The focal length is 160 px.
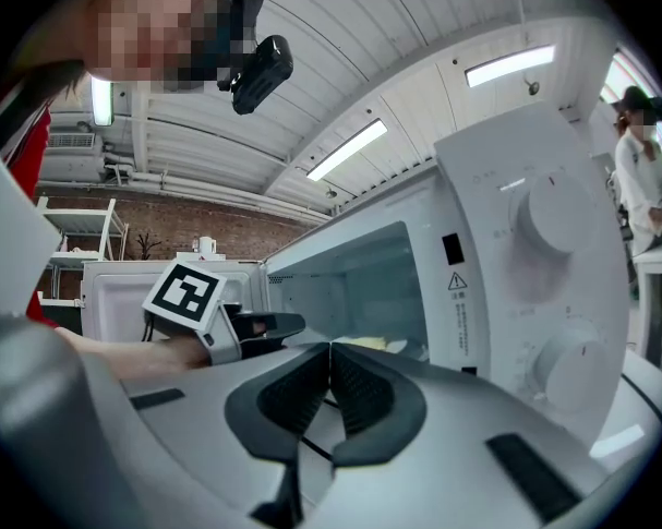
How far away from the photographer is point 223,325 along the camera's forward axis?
0.128 metres

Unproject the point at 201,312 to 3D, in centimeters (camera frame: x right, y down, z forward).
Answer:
(-10.8, 4.1, 11.5)

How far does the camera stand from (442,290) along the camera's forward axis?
0.314ft

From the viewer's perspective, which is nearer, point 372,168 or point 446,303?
point 446,303

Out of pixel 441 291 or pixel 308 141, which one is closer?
pixel 441 291

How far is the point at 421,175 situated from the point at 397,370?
0.400 ft

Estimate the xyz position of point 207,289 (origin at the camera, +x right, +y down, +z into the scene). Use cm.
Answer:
(-11.2, 2.3, 12.9)

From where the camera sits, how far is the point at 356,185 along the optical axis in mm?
2498

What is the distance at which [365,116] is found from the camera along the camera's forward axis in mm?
1354

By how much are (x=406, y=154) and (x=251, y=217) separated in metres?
2.346

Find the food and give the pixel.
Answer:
(365, 343)

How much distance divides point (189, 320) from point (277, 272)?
15.7 centimetres

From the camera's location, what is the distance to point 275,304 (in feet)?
0.944

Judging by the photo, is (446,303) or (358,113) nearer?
(446,303)

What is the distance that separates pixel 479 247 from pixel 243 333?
0.640ft

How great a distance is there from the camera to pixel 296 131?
1436 mm

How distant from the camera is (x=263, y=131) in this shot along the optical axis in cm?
134.6

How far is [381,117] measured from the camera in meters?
1.372
